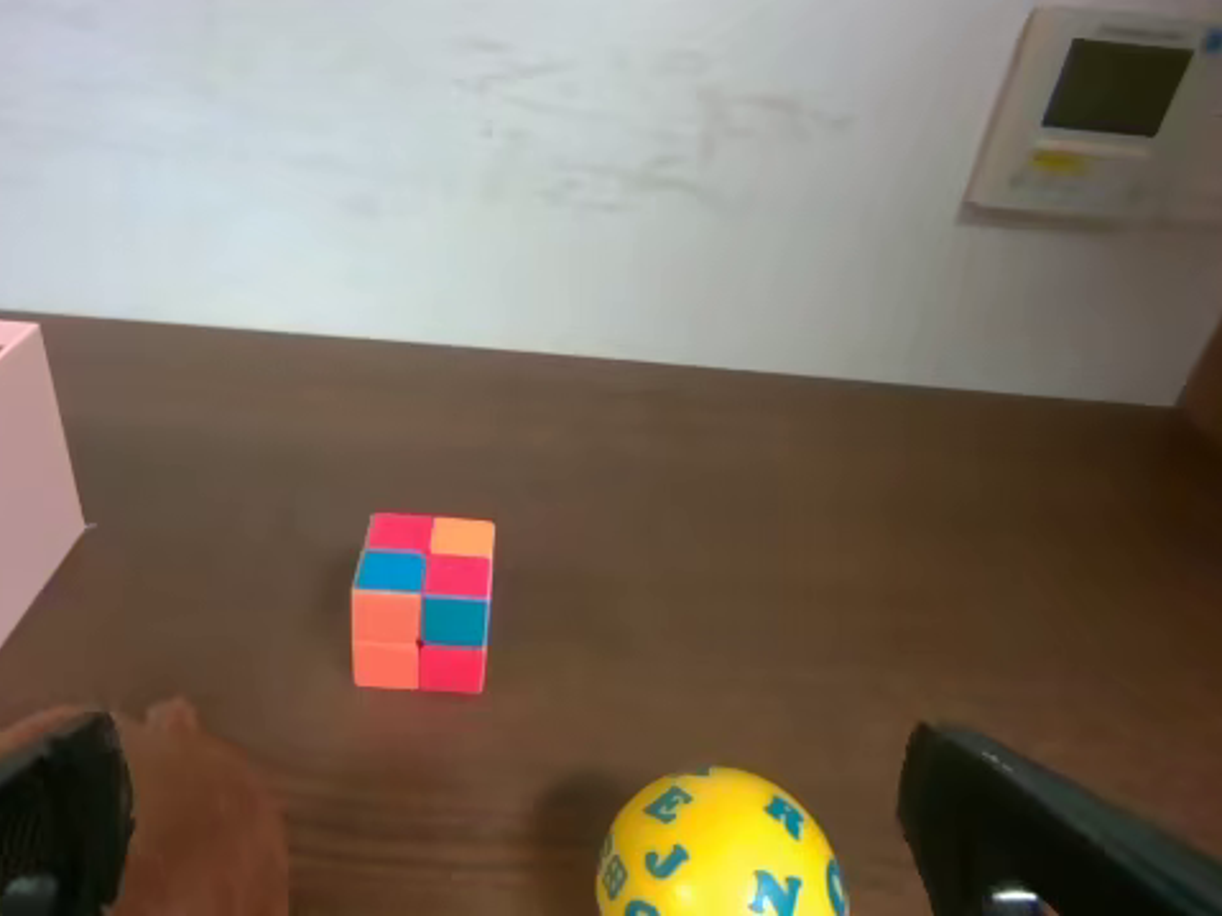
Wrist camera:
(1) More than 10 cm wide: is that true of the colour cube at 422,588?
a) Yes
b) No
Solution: b
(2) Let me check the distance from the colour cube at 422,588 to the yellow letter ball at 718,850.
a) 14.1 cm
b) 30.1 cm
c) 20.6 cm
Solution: a
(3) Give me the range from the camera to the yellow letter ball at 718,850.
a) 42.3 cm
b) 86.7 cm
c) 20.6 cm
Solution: c
